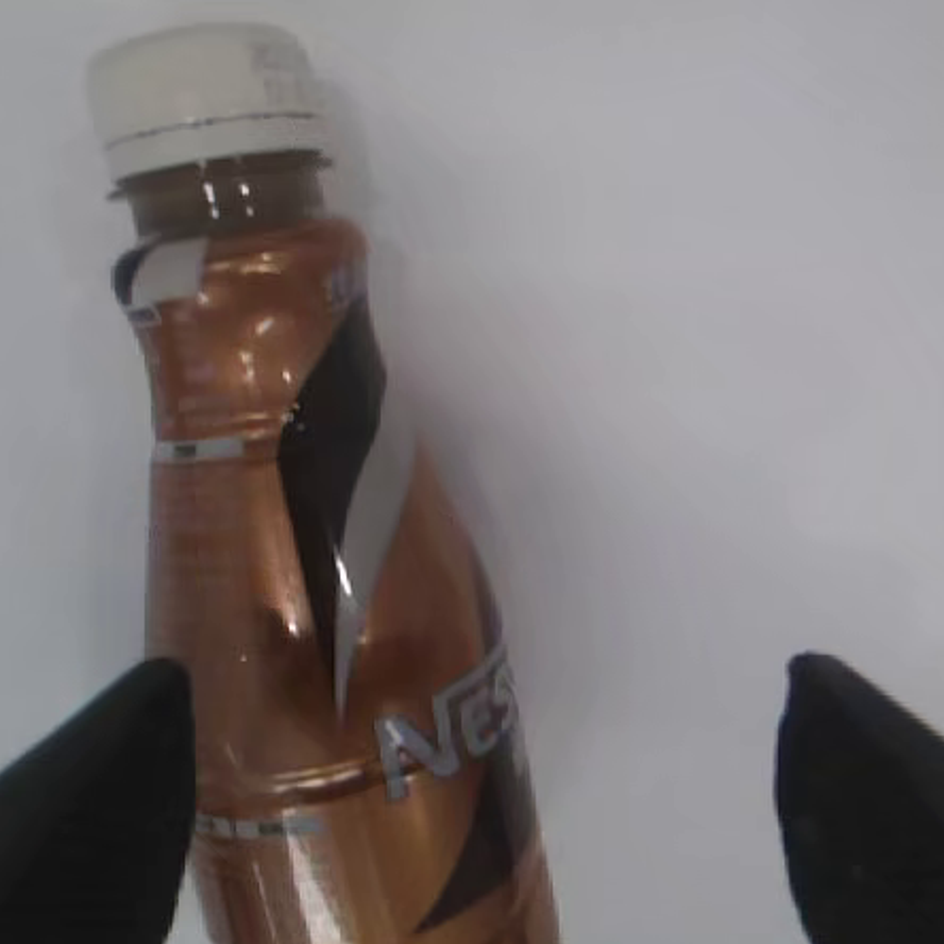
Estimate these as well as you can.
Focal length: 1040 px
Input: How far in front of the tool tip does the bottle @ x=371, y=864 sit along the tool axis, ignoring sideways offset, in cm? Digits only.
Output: 1.8
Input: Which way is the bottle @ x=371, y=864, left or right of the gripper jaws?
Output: left
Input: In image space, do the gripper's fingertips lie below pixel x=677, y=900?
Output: no
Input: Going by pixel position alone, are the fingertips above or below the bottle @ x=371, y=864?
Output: above
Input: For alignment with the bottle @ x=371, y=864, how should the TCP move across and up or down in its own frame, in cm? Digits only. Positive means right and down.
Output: (-1.6, 3.5)
